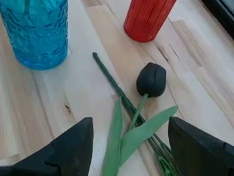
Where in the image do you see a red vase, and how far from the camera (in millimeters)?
(150, 6), 244 millimeters

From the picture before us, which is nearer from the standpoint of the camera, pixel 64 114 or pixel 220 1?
pixel 64 114

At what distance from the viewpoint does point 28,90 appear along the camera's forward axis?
0.217 metres

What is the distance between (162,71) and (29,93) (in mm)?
156

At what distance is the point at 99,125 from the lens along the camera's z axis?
8.52 inches

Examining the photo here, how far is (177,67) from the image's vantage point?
283 millimetres

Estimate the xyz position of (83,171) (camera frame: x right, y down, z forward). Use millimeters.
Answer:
(-14, 36, 82)

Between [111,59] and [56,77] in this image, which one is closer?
[56,77]

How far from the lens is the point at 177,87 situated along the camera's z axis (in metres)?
0.266

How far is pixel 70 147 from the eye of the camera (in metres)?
0.069

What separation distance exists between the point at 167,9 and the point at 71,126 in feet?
0.607

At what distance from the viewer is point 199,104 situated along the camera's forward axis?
260 mm

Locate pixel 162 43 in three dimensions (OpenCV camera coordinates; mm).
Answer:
(68, -67, 299)

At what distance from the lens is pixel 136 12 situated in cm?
25.7

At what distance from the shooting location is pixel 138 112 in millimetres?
224

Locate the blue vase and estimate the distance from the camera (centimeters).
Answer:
(31,21), 16.9 centimeters

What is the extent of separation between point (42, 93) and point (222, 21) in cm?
32.7

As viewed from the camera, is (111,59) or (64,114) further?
(111,59)

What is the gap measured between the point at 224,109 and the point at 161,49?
0.120m
